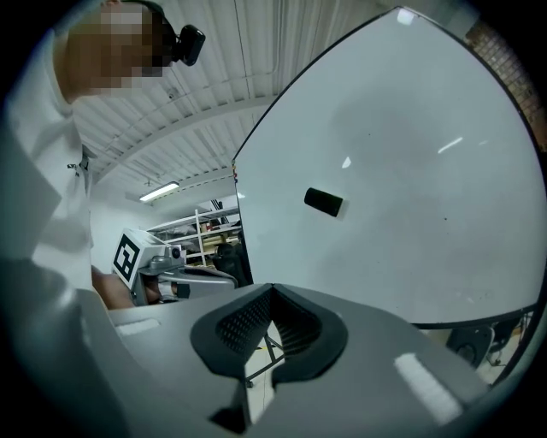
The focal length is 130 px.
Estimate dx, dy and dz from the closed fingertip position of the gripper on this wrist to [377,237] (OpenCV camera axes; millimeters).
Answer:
(257, -7, 160)

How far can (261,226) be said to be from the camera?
2.109ft

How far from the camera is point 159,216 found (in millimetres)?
3294

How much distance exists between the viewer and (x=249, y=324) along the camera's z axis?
77 mm

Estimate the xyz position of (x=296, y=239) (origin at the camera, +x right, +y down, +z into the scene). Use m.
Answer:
(0.078, 0.079, 0.470)

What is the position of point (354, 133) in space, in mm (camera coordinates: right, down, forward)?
(219, -234, 286)

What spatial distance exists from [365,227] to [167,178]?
396.0 cm

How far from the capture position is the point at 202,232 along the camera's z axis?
2.606 metres

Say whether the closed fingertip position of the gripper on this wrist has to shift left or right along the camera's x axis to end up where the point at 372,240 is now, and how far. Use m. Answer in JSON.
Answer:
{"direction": "right", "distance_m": 0.249}

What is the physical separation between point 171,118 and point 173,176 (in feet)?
5.863

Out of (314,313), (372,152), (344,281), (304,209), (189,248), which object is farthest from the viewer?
(189,248)

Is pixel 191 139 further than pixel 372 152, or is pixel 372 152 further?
pixel 191 139

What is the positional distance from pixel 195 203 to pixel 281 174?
3726 millimetres

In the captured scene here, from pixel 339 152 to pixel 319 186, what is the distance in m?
0.119

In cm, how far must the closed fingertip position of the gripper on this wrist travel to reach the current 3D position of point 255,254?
62.4

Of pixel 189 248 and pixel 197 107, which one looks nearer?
pixel 197 107

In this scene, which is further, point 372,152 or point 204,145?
point 204,145

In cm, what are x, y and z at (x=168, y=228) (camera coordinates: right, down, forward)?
(-318.2, 30.6, 322.3)

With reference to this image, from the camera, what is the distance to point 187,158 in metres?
2.308

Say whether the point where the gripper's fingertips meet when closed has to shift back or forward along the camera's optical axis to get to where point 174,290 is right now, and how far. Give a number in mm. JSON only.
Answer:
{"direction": "forward", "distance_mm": 32}

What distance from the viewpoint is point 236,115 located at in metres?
1.573

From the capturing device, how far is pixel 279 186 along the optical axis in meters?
0.522

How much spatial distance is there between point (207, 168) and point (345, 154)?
3369 millimetres

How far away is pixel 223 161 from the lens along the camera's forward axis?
281.6 cm

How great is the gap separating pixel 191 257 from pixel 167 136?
2607 millimetres

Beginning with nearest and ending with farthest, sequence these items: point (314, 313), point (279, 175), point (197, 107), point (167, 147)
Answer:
point (314, 313) < point (279, 175) < point (197, 107) < point (167, 147)

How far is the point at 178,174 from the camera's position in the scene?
2716 millimetres
